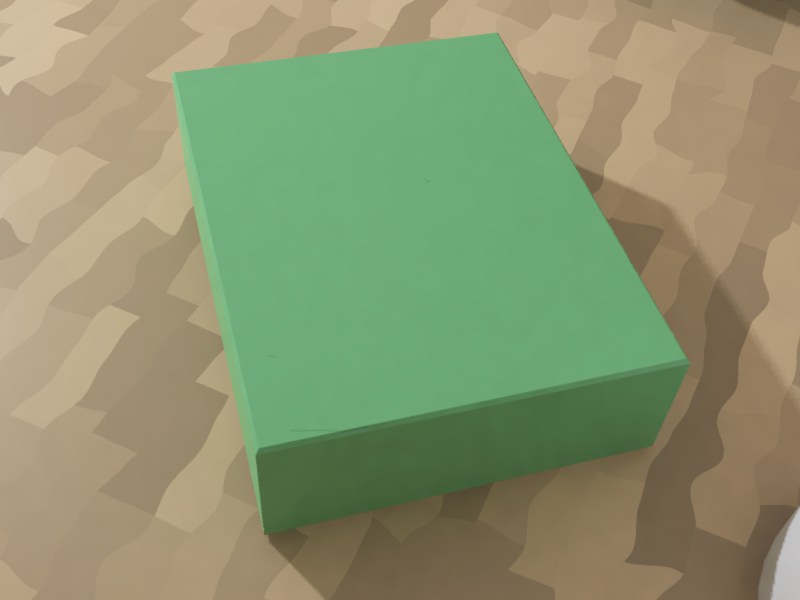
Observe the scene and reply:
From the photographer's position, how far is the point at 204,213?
0.210 meters

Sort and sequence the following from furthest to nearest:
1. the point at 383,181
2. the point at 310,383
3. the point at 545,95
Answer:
the point at 545,95 → the point at 383,181 → the point at 310,383

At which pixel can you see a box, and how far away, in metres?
(412,279), 0.200 metres

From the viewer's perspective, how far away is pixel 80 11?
308 mm

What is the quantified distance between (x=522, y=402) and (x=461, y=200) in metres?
0.052

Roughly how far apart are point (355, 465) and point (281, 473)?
0.047 feet

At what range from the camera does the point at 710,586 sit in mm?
194

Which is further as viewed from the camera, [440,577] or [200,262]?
[200,262]

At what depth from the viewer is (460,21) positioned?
315 millimetres

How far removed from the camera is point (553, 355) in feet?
0.622

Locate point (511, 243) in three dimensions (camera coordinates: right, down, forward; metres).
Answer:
(0.023, -0.012, 0.208)

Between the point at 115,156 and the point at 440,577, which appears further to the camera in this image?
the point at 115,156

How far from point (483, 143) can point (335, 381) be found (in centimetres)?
7.6

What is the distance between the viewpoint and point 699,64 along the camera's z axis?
307mm

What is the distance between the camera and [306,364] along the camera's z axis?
185 millimetres

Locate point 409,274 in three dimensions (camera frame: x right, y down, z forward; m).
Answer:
(0.002, -0.005, 0.201)

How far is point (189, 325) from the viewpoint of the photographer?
0.229 m

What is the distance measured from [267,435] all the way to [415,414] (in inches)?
1.05
